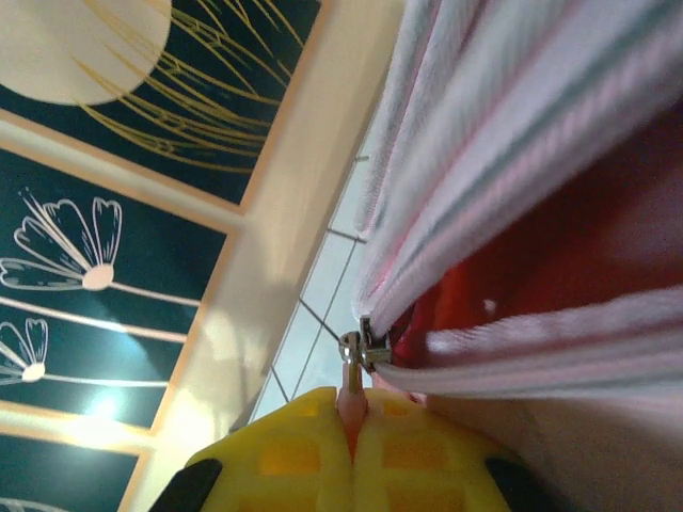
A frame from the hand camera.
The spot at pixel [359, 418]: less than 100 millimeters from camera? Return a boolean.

true

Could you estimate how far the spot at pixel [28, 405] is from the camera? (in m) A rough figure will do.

Around 0.54 meters.

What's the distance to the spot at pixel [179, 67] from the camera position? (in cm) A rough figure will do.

I'd say 54 centimeters.

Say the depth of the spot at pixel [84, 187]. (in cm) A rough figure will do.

About 53 centimeters from the camera.

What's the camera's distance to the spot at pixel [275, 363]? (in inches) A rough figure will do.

I'd estimate 22 inches.

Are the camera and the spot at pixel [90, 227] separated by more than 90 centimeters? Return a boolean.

false

